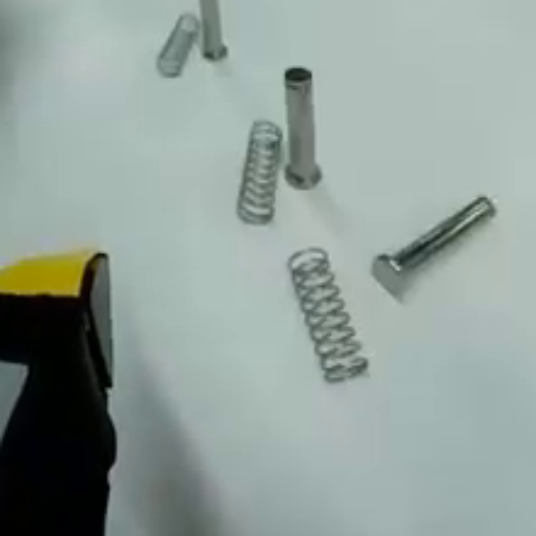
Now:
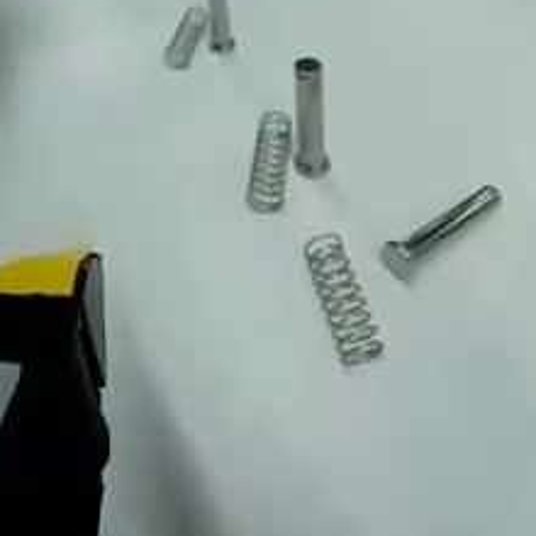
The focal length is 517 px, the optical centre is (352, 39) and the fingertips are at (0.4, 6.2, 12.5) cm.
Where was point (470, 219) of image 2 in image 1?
[464, 231]
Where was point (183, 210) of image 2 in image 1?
[173, 221]
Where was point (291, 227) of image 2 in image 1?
[281, 239]
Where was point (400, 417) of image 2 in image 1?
[386, 432]
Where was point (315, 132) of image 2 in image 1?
[306, 143]
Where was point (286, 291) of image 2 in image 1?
[273, 304]
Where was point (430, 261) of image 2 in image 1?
[422, 274]
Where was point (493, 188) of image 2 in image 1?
[488, 200]
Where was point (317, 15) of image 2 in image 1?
[312, 22]
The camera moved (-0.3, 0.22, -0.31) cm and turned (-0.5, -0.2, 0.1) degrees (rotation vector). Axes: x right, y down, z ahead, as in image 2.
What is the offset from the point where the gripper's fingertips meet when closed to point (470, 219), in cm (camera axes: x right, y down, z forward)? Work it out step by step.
Match in image 1: (464, 231)
Lens distortion: too large to triangulate
Depth by eye ≈ 20.8 cm
Right of the camera ≈ 5.0 cm
Down from the camera ≈ 7.7 cm
From the fingertips = (right, down, depth) - fingertips = (5.0, 7.7, 20.8) - (0.4, 6.2, 12.5) = (4.6, 1.5, 8.3) cm
Is that point where the fingertips would close? no
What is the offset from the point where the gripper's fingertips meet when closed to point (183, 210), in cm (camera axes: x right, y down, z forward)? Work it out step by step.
Match in image 1: (173, 221)
Lens distortion: too large to triangulate
Depth by eye ≈ 20.9 cm
Right of the camera ≈ -7.4 cm
Down from the camera ≈ 7.5 cm
From the fingertips = (right, down, depth) - fingertips = (-7.4, 7.5, 20.9) - (0.4, 6.2, 12.5) = (-7.8, 1.3, 8.4) cm
Is that point where the fingertips would close? no
